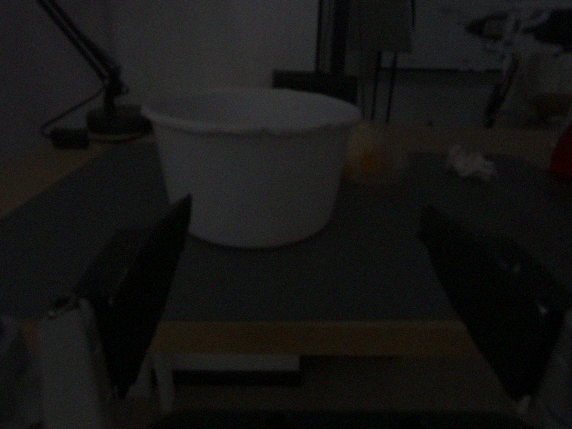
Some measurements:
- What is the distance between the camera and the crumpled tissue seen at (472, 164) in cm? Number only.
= 47.1
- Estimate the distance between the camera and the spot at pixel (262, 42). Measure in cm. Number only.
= 77.3
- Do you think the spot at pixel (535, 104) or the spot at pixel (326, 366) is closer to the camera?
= spot at pixel (326, 366)
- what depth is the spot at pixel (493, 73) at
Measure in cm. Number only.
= 284.4
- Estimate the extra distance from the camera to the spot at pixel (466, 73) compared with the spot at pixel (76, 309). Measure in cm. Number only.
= 277.2
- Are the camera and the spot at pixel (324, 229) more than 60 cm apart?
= No.
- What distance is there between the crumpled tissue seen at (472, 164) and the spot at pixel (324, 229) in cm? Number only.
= 30.3
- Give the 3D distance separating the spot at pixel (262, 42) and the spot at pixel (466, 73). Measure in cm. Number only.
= 282.0
